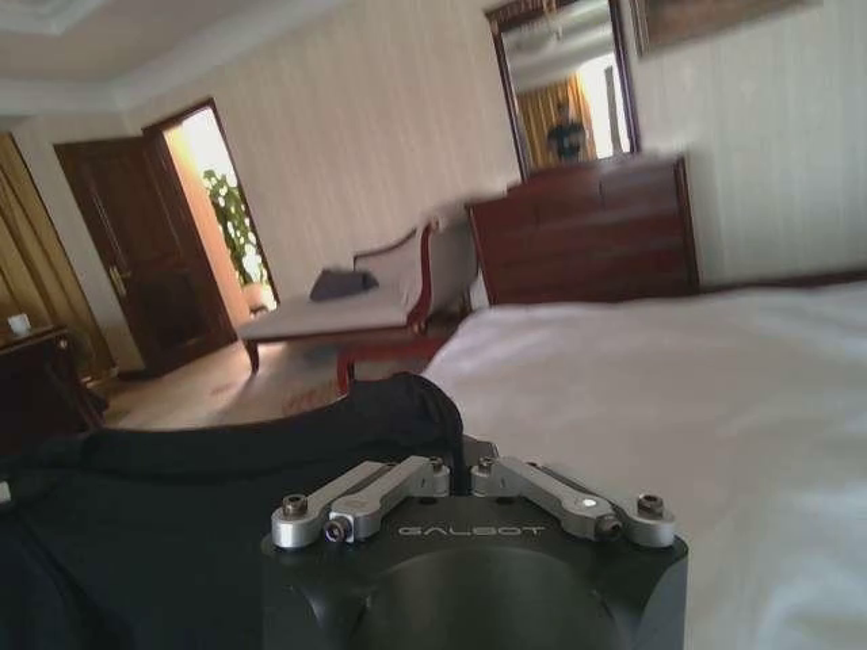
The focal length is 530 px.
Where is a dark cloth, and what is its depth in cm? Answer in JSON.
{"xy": [564, 136], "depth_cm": 312.6}
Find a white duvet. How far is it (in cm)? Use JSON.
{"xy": [721, 405], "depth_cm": 83.2}
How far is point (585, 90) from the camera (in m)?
2.985
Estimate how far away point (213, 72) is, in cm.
411.5
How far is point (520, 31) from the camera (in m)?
3.010
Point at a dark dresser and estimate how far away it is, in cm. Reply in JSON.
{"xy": [598, 230], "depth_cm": 280.3}
